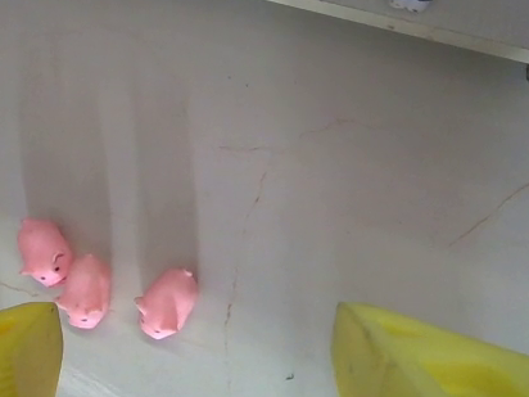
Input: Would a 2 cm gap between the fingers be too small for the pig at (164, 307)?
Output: Yes
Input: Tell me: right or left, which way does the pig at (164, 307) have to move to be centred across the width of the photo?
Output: Right
